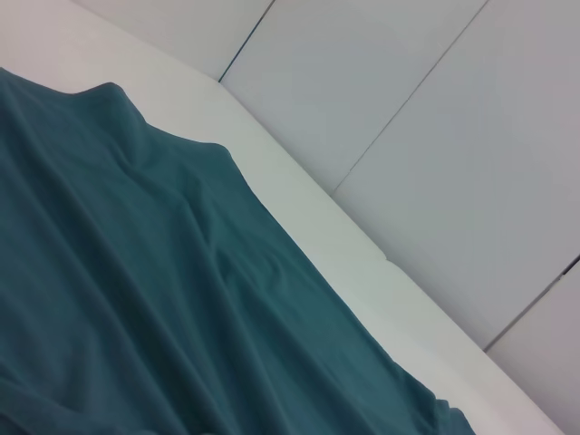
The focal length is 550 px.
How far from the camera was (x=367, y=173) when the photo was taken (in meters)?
1.017

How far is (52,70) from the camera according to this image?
0.611m

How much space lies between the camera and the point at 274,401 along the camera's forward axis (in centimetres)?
35.1

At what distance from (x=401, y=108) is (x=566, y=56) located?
0.876ft

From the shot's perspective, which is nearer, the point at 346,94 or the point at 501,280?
the point at 501,280

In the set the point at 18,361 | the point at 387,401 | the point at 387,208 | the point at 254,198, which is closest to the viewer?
the point at 18,361

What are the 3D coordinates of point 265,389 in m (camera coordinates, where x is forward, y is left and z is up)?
(0.357, 0.011, -0.108)

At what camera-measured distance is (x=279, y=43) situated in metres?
1.153

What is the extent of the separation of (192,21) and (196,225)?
28.26 inches

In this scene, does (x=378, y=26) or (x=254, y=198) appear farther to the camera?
(x=378, y=26)

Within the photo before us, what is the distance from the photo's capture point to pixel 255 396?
0.351 metres

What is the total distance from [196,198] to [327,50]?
25.20 inches

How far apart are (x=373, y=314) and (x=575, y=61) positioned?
52.3cm

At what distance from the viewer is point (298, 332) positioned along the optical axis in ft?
1.562

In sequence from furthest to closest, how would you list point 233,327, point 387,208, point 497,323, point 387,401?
point 387,208 > point 497,323 > point 387,401 > point 233,327

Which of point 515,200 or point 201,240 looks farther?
point 515,200

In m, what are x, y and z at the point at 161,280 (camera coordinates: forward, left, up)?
(0.398, 0.088, -0.042)

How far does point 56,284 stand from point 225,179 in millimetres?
360

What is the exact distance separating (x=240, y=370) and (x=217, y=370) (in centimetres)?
1.7

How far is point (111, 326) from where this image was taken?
0.322m

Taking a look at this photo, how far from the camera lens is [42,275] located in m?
0.327

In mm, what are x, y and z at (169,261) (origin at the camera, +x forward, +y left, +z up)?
(429, 89, -31)

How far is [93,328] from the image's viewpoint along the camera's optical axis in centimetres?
31.6
